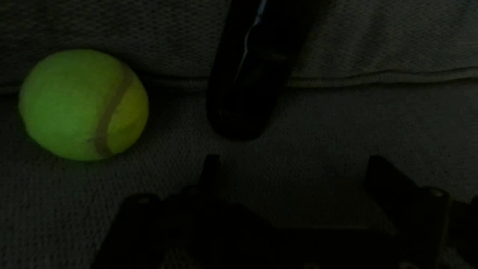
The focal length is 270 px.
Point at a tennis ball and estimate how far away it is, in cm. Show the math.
Location: (83, 102)
Endpoints: (83, 49), (83, 160)
Span in the image = 160 - 49 = 111 px
Real span ≈ 5.7 cm
Distance = focal length * real span / span in the image = 270 * 5.7 / 111 = 13.9 cm
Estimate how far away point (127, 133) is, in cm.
14.7
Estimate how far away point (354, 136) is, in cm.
18.7
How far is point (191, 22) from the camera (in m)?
0.153
